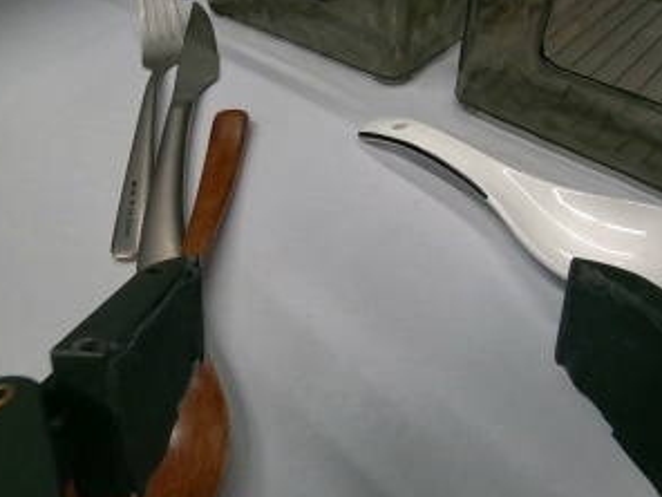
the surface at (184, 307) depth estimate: 8.7 cm
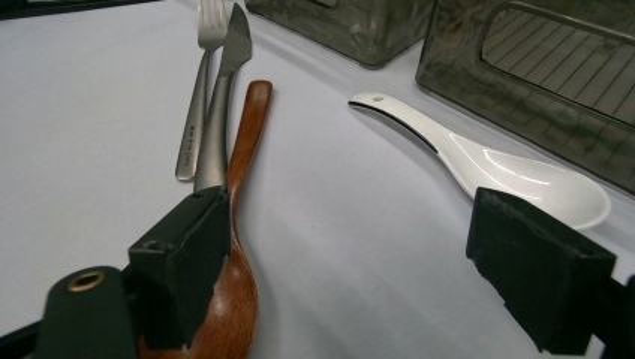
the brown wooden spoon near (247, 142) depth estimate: 17.5 cm
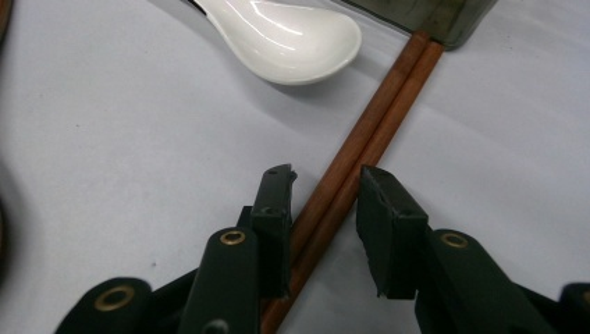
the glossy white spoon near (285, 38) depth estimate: 12.4 cm
